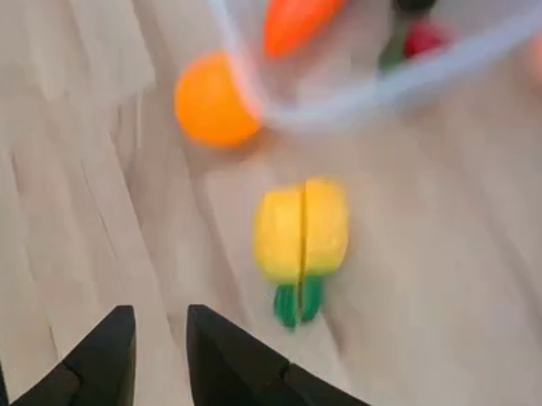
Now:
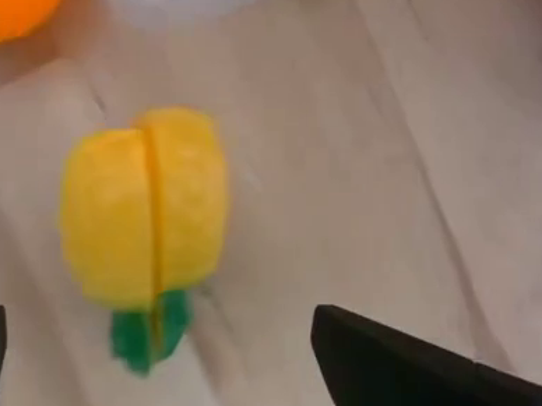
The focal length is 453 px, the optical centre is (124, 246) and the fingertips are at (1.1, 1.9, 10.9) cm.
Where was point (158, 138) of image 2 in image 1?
[308, 191]
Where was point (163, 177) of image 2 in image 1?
[308, 211]
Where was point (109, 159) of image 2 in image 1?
[281, 202]
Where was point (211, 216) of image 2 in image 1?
[335, 234]
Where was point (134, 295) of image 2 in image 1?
[290, 274]
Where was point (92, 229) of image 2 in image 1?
[269, 236]
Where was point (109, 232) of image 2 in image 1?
[278, 237]
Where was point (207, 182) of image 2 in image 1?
[334, 216]
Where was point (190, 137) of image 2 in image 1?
[326, 193]
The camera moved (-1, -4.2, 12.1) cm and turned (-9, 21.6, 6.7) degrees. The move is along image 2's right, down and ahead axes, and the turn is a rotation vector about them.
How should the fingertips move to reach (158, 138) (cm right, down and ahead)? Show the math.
Match in image 1: (308, 191)
Lens distortion: small
With the camera's turn undone = (308, 191) rotated by (9, -21.6, -6.7) degrees = (120, 112)
Shift in x = 120 - 158 = -38 px
Pixels from centre = 120 - 124 = -4 px
Depth = (focal length * move right - pixels from centre * move ahead) / shift = (453 * (-1) - (-4) * 12.1) / (-38) = (-453 - (-48.4)) / (-38) = -404.6 / (-38) = 10.6 cm
Right of the camera = (x - centre x) * depth / focal length = (158 - 124) * 10.6 / 453 = 0.8 cm
Down from the camera = (y - centre y) * depth / focal length = (138 - 246) * 10.6 / 453 = -2.5 cm
Offset = (right, down, depth) - fingertips = (0.8, -2.5, 10.6) - (1.1, 1.9, 10.9) = (-0.3, -4.4, -0.3) cm
Would closing now pinch that exact spot? no
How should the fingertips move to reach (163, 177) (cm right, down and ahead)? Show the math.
Match in image 1: (308, 211)
Lens distortion: small
With the camera's turn undone = (308, 211) rotated by (9, -21.6, -6.7) degrees = (121, 132)
Shift in y = 132 - 177 = -45 px
Pixels from centre = 132 - 246 = -114 px
Depth = (focal length * move down - pixels from centre * move ahead) / shift = (453 * (-4.2) - (-114) * 12.1) / (-45) = (-1902.6 - (-1379.4)) / (-45) = -523.2 / (-45) = 11.6 cm
Right of the camera = (x - centre x) * depth / focal length = (163 - 124) * 11.6 / 453 = 1.0 cm
Down from the camera = (y - centre y) * depth / focal length = (177 - 246) * 11.6 / 453 = -1.8 cm
Offset = (right, down, depth) - fingertips = (1.0, -1.8, 11.6) - (1.1, 1.9, 10.9) = (-0.1, -3.7, 0.7) cm
Would closing now pinch that exact spot? no
